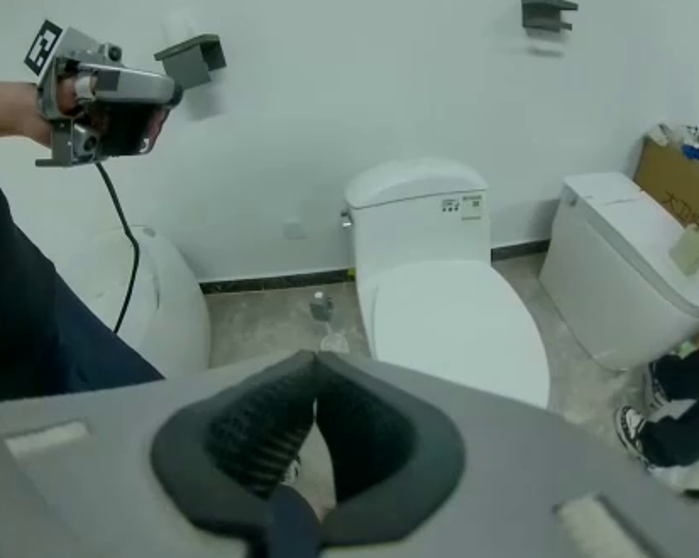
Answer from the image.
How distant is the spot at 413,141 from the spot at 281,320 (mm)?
921 mm

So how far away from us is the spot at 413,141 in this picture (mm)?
782 mm

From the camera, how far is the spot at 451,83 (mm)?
643 mm

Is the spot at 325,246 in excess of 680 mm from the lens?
yep

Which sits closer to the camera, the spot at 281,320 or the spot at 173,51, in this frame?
the spot at 173,51

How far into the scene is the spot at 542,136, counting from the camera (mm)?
776 mm

